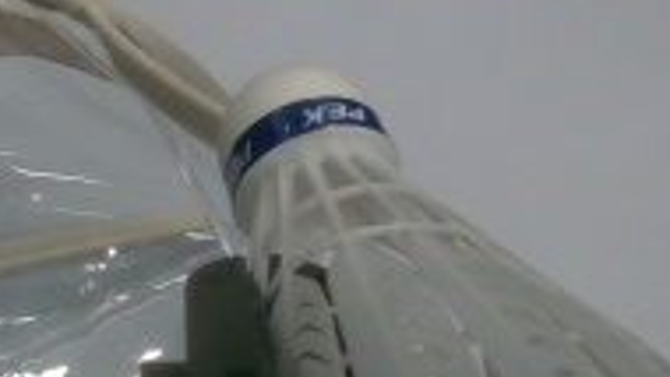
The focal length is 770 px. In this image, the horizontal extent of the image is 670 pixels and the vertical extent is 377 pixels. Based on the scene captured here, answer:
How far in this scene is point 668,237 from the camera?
17.92 inches

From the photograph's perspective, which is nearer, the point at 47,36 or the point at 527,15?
the point at 47,36

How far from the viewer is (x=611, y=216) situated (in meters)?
0.45

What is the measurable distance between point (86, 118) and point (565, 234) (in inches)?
9.94

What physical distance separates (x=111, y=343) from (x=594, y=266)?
0.838ft

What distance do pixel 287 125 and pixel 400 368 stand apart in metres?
0.05

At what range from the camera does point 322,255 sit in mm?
96

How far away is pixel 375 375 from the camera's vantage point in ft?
0.26

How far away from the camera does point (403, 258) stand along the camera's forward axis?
0.312ft

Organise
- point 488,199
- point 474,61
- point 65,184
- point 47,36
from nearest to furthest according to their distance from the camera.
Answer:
1. point 47,36
2. point 65,184
3. point 488,199
4. point 474,61

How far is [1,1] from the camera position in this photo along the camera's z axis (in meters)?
0.22

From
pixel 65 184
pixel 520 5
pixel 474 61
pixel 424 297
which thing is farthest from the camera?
pixel 520 5

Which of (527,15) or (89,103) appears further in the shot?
(527,15)

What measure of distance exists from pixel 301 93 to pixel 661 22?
462 mm

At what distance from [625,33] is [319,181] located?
0.45 meters

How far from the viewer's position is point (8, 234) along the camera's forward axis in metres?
0.30

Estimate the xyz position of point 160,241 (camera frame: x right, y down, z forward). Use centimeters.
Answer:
(-7.7, 2.3, 33.0)

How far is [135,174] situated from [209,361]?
270 mm

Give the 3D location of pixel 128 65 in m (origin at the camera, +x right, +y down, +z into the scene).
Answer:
(-0.044, -0.027, 0.162)

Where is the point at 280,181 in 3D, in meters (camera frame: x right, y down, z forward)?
(-0.008, -0.001, 0.111)

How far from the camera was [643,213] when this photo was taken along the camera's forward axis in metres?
0.46

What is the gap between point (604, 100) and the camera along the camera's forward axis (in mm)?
481

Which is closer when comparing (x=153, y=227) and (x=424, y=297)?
(x=424, y=297)
